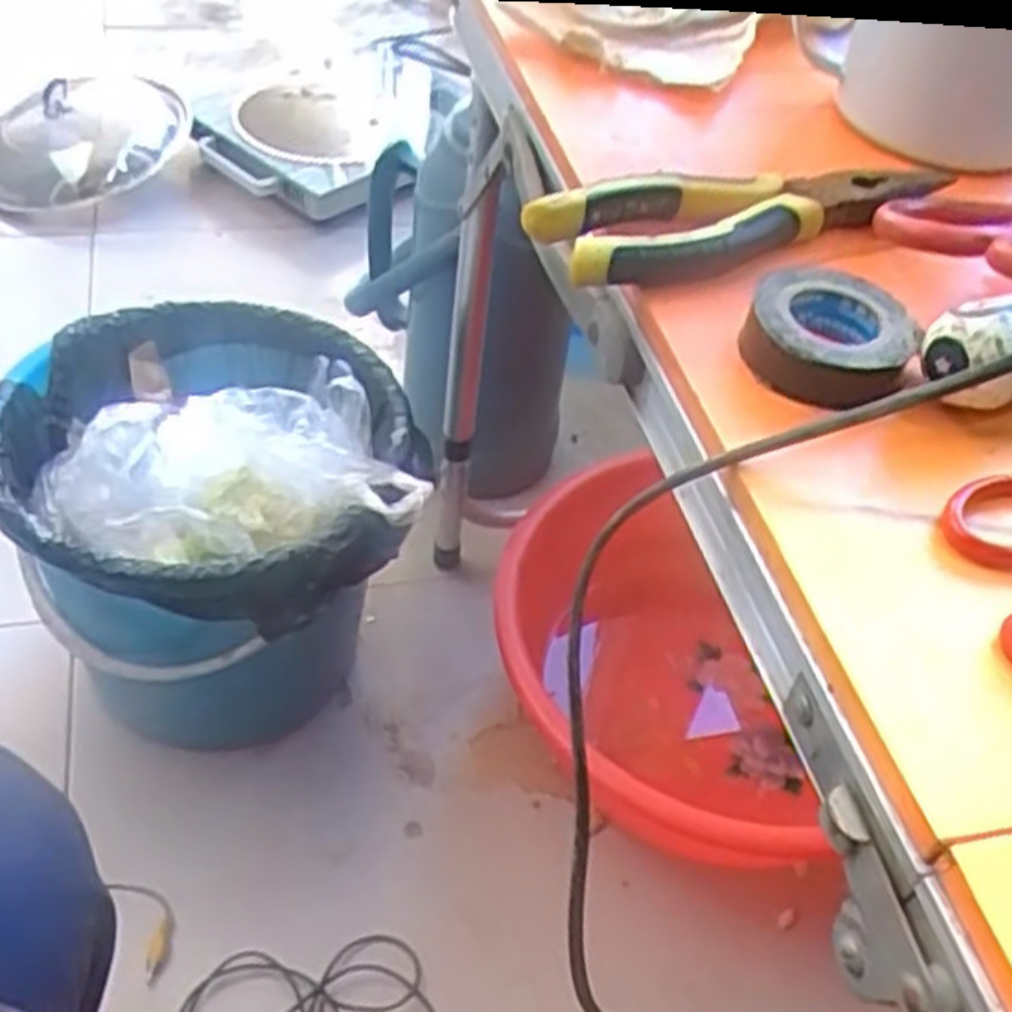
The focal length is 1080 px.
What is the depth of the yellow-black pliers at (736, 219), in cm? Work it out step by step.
Edges: (527, 202), (934, 192)
Actual span across the line of sight ≈ 15.1 cm
Span in the image = √((934 − 527)² + (202 − 192)²) = 407 px
Distance from the camera = focal length × actual span ÷ span in the image = 1080 × 15.1 ÷ 407 = 40.1 cm
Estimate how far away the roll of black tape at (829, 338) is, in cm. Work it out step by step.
Edges: (737, 337), (920, 337)
Actual span across the line of sight ≈ 5.9 cm
Span in the image = 920 − 737 = 183 px
Distance from the camera = focal length × actual span ÷ span in the image = 1080 × 5.9 ÷ 183 = 34.8 cm
